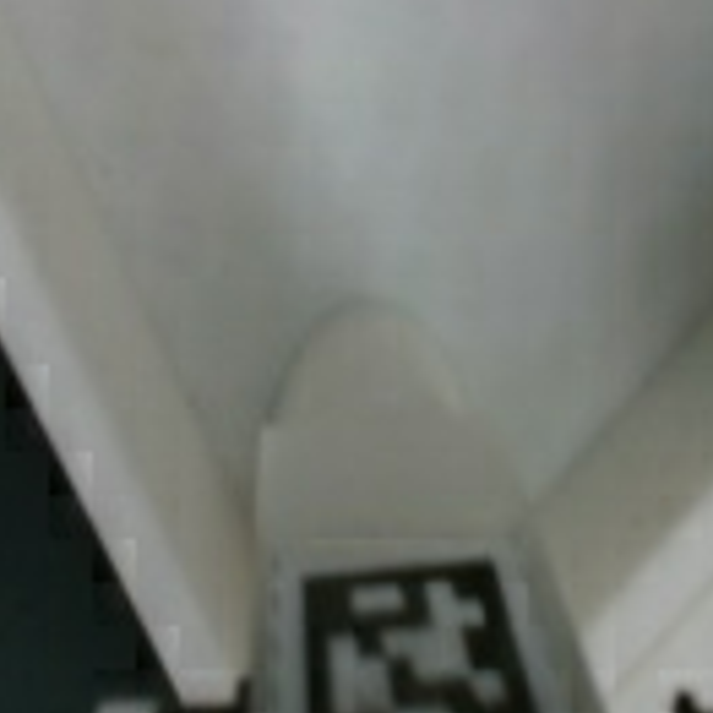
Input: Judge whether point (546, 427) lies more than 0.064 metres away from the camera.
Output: Yep.
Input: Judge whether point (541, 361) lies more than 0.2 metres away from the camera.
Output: Nope.
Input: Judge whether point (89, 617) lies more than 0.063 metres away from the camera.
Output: Yep.
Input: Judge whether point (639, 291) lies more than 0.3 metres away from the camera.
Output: Nope.
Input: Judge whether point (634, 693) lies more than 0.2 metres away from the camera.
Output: Nope.
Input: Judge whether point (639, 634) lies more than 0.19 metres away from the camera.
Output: Nope.
